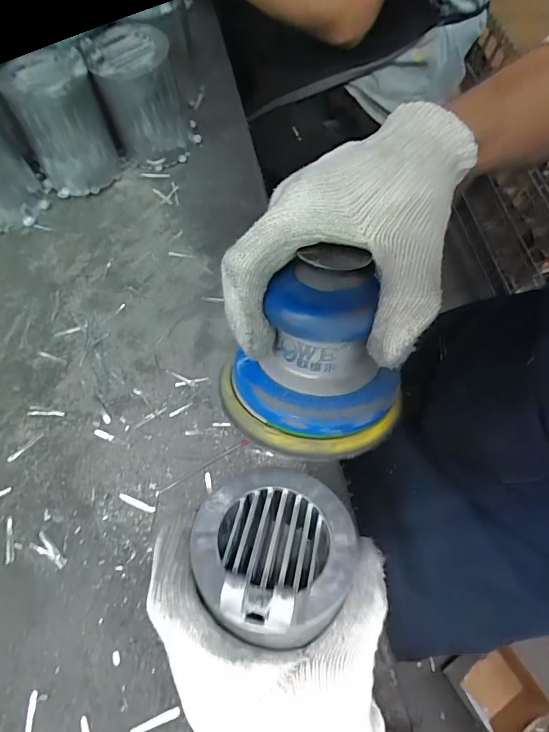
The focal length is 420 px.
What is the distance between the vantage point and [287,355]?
228 mm

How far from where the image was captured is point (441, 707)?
0.926 m

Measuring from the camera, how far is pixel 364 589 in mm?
225

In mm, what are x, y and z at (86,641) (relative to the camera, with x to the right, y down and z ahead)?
(-145, 212, 326)

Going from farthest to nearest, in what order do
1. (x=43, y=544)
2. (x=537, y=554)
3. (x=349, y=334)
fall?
(x=537, y=554)
(x=43, y=544)
(x=349, y=334)

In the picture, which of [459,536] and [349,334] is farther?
[459,536]

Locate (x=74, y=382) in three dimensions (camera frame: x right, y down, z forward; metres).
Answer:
(-0.196, 0.016, 0.414)

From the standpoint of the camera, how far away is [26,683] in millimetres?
317

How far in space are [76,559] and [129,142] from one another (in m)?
0.458

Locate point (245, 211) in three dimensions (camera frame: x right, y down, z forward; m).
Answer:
(-0.033, -0.177, 0.485)

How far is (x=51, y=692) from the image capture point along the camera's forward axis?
12.38 inches

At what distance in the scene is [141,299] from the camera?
45.1 centimetres

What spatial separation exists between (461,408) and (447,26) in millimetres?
580

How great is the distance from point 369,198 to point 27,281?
410 millimetres

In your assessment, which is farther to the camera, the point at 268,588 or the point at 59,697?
the point at 59,697

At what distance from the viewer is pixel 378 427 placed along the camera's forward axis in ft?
0.768

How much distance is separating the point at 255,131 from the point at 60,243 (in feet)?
1.415

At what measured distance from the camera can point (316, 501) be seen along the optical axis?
0.797ft

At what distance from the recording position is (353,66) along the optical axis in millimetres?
663

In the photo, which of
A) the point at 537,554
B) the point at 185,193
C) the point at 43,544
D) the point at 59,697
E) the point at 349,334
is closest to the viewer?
the point at 349,334

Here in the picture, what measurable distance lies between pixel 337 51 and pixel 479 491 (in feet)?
2.052

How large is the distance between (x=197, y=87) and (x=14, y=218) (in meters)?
0.318

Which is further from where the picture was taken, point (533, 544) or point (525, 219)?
point (525, 219)
